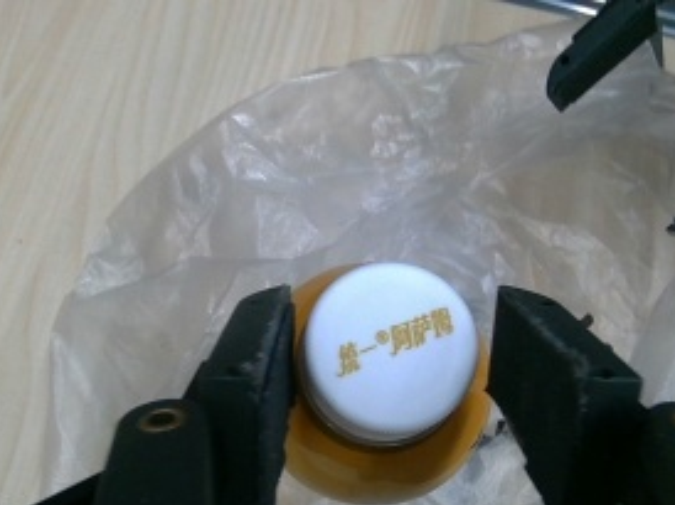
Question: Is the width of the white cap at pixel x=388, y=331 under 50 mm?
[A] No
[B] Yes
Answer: B

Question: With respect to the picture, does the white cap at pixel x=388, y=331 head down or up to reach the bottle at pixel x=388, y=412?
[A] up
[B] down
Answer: B

